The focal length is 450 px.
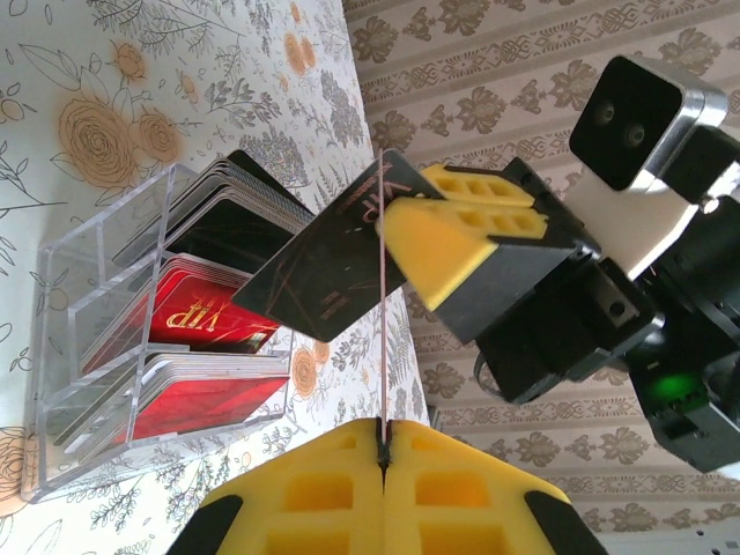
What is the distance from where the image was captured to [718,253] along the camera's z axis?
0.667 ft

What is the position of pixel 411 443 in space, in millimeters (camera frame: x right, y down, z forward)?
(7, 29, 79)

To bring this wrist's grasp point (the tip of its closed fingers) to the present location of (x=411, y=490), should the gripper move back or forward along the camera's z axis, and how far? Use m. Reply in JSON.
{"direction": "back", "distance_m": 0.028}

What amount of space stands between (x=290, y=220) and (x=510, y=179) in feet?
0.329

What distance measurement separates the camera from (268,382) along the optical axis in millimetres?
225

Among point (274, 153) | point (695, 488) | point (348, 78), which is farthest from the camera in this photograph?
point (695, 488)

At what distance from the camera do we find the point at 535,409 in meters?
0.751

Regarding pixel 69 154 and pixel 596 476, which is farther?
pixel 596 476

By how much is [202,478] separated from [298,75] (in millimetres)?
370

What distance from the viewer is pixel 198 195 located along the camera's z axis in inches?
6.49

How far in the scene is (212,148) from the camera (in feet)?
0.961

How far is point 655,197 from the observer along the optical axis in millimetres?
171

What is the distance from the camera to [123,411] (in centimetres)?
15.5

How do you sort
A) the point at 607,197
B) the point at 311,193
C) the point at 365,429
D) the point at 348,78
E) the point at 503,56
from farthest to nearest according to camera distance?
the point at 503,56
the point at 348,78
the point at 311,193
the point at 607,197
the point at 365,429

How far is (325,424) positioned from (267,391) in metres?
0.164

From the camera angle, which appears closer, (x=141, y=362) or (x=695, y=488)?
(x=141, y=362)

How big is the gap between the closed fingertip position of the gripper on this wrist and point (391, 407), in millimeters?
481

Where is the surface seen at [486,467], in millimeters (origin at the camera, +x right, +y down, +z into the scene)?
(18, 30, 70)

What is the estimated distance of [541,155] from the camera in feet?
2.164

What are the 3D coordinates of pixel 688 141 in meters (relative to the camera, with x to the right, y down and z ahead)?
(0.111, -0.048, 0.157)

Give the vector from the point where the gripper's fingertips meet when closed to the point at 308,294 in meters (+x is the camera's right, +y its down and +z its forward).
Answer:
(-0.028, -0.028, 0.085)

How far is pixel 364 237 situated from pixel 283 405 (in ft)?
0.649

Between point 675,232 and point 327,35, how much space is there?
49.5 cm

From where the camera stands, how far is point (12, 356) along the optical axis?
161 millimetres

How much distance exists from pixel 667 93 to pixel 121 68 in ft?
0.813

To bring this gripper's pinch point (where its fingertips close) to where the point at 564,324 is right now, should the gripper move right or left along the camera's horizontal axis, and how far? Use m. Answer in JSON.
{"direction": "right", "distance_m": 0.075}

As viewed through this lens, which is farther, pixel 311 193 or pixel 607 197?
pixel 311 193
